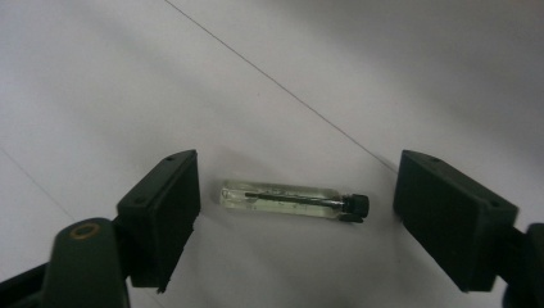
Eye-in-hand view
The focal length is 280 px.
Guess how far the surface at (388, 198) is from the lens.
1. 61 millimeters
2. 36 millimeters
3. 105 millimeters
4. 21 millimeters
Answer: 3
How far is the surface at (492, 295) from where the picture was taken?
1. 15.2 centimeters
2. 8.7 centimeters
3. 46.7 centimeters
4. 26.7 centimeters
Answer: 2
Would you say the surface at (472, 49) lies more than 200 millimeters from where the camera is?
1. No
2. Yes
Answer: 1
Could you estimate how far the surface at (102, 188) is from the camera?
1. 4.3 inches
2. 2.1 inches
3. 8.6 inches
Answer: 1
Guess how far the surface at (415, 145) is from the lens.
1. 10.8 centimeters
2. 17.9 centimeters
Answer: 1
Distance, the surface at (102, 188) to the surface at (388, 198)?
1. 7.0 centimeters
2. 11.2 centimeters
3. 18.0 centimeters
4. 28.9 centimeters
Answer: 2
